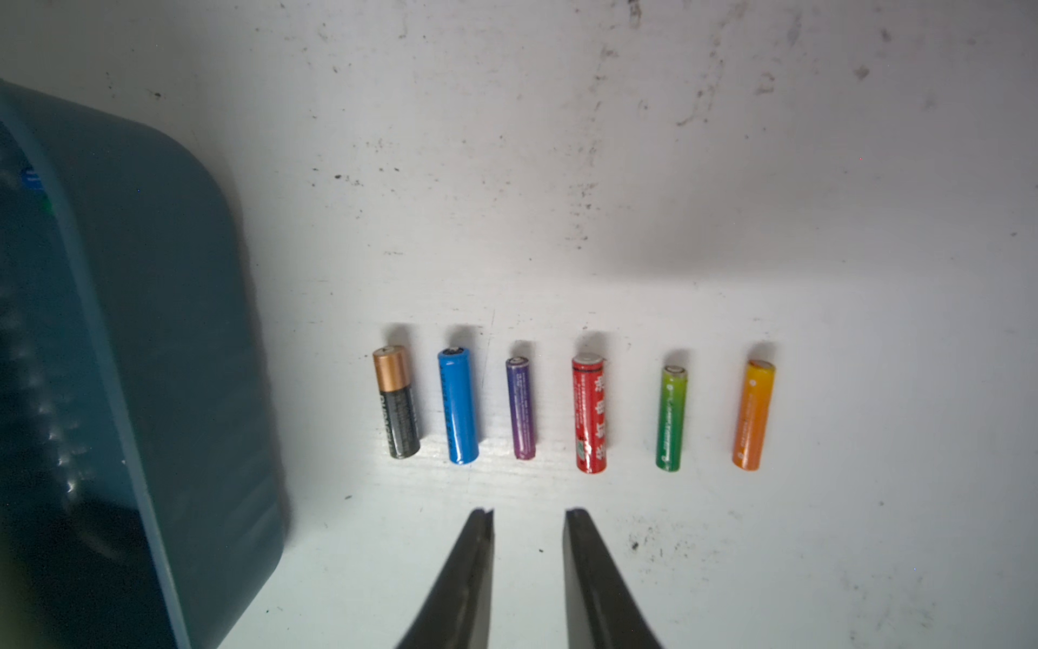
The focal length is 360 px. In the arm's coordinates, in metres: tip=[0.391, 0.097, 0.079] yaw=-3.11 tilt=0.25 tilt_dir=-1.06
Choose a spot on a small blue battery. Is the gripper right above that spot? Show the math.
Small blue battery: pixel (456, 375)
Going straight down, the gripper lands at: (540, 402)
Gap right in the image ≈ -0.036 m
Gap up in the image ≈ 0.015 m
Image right, in the arm's axes = (cos(yaw), sin(yaw)) = (cos(-3.11), sin(-3.11)) = (-1.000, -0.032)
Image up, in the arm's axes = (-sin(yaw), cos(yaw)) = (0.032, -1.000)
Move = gap right × image right + gap up × image up = -0.036 × (-1.000, -0.032) + 0.015 × (0.032, -1.000) = (0.036, -0.014) m
Target = tip + move = (0.391, 0.097) + (0.036, -0.014) = (0.427, 0.083) m
Length of the move = √(0.036² + (-0.014)²) = 0.039 m
Lined up (within 0.02 m)? 0.039 ≥ 0.02, so no
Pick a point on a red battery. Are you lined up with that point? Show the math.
Red battery: pixel (589, 379)
Going straight down, the gripper lands at: (540, 402)
Gap right in the image ≈ 0.020 m
Gap up in the image ≈ 0.015 m
Image right, in the arm's axes = (cos(yaw), sin(yaw)) = (cos(-3.11), sin(-3.11)) = (-1.000, -0.032)
Image up, in the arm's axes = (-sin(yaw), cos(yaw)) = (0.032, -1.000)
Move = gap right × image right + gap up × image up = 0.020 × (-1.000, -0.032) + 0.015 × (0.032, -1.000) = (-0.020, -0.016) m
Target = tip + move = (0.391, 0.097) + (-0.020, -0.016) = (0.371, 0.081) m
Length of the move = √((-0.020)² + (-0.016)²) = 0.026 m
Lined up (within 0.02 m)? 0.026 ≥ 0.02, so no
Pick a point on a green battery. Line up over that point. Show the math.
Green battery: pixel (676, 377)
Going straight down, the gripper lands at: (540, 402)
Gap right in the image ≈ 0.055 m
Gap up in the image ≈ 0.017 m
Image right, in the arm's axes = (cos(yaw), sin(yaw)) = (cos(-3.11), sin(-3.11)) = (-1.000, -0.032)
Image up, in the arm's axes = (-sin(yaw), cos(yaw)) = (0.032, -1.000)
Move = gap right × image right + gap up × image up = 0.055 × (-1.000, -0.032) + 0.017 × (0.032, -1.000) = (-0.054, -0.019) m
Target = tip + move = (0.391, 0.097) + (-0.054, -0.019) = (0.337, 0.078) m
Length of the move = √((-0.054)² + (-0.019)²) = 0.057 m
Lined up already (within 0.02 m)? 0.057 ≥ 0.02, so no
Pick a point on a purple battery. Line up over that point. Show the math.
Purple battery: pixel (517, 366)
Going straight down, the gripper lands at: (540, 402)
Gap right in the image ≈ -0.009 m
Gap up in the image ≈ 0.018 m
Image right, in the arm's axes = (cos(yaw), sin(yaw)) = (cos(-3.11), sin(-3.11)) = (-1.000, -0.032)
Image up, in the arm's axes = (-sin(yaw), cos(yaw)) = (0.032, -1.000)
Move = gap right × image right + gap up × image up = -0.009 × (-1.000, -0.032) + 0.018 × (0.032, -1.000) = (0.010, -0.018) m
Target = tip + move = (0.391, 0.097) + (0.010, -0.018) = (0.401, 0.079) m
Length of the move = √(0.010² + (-0.018)²) = 0.021 m
Lined up already (within 0.02 m)? 0.021 ≥ 0.02, so no
